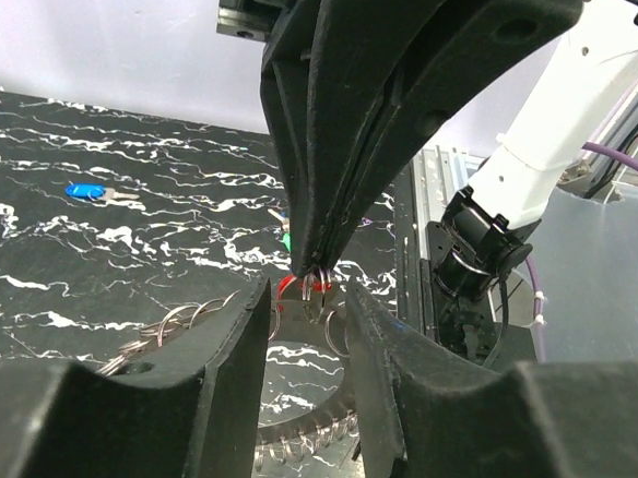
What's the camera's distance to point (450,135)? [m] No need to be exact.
approx. 0.72 meters
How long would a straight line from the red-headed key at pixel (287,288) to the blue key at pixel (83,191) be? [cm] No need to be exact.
approx. 50 centimeters
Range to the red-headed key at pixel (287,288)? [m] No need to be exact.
approx. 0.17 meters
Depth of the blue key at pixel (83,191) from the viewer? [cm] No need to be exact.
approx. 56 centimeters
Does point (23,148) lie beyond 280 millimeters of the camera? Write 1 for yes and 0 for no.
1
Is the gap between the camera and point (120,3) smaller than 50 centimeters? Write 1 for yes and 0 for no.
0
